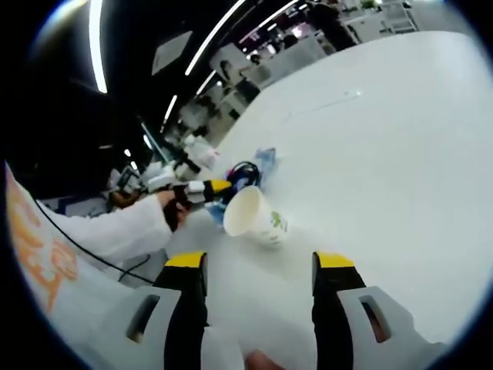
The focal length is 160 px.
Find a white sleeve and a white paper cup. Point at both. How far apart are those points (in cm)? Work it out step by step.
White sleeve: at (135, 230), depth ≈ 22.9 cm
White paper cup: at (266, 223), depth ≈ 19.1 cm
Difference across the image ≈ 23.5 cm
Depth difference = 22.9 - 19.1 = 3.8 cm
Distance = √(difference across the image² + depth difference²) = √(23.5² + 3.8²) = 23.8 cm
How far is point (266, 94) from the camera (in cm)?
91.0
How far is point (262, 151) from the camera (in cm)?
40.3
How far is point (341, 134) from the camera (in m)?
0.273
